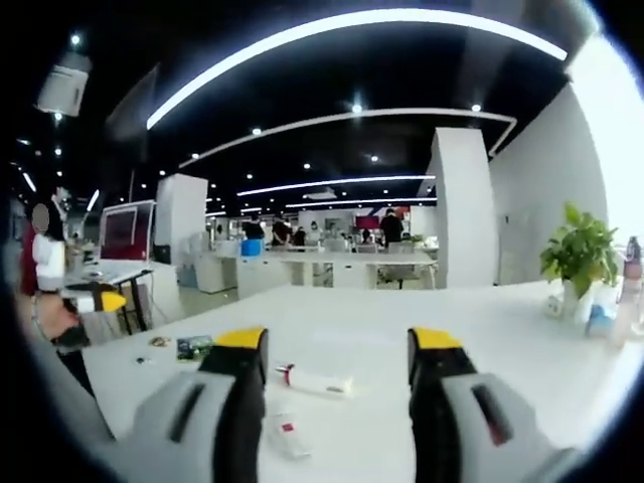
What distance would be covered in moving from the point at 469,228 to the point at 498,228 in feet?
3.649

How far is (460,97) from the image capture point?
1753 mm

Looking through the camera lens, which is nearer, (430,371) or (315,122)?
(430,371)

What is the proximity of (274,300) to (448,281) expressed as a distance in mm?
2222

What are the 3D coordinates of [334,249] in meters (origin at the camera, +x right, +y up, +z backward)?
(0.020, -0.273, -4.607)

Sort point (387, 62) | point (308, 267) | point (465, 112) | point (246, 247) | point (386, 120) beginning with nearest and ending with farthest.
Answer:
point (387, 62) < point (465, 112) < point (386, 120) < point (246, 247) < point (308, 267)

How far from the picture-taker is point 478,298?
74.9cm

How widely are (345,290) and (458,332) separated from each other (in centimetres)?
67.2

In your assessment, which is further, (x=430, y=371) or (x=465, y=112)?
(x=465, y=112)

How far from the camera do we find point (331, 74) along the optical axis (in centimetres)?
181.3

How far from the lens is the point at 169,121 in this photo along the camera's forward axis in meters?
2.263

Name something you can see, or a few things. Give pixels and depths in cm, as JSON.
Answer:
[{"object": "white table", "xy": [482, 322], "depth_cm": 51.7}, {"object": "white tube", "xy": [314, 381], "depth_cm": 31.4}]

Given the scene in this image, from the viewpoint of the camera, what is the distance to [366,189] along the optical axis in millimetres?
5133

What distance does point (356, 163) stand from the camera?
4245 millimetres

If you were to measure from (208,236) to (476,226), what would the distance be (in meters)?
4.527

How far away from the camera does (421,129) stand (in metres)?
2.741

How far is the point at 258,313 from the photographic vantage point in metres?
0.725

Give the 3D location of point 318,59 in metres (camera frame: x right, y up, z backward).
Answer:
(-0.155, 1.798, -1.584)
